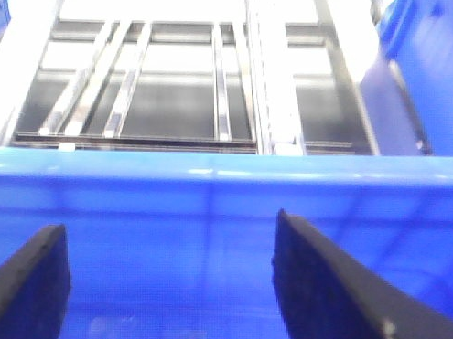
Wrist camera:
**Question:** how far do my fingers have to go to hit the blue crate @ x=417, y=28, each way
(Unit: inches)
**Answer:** 9.1 inches right, 0.5 inches up and 12.9 inches forward

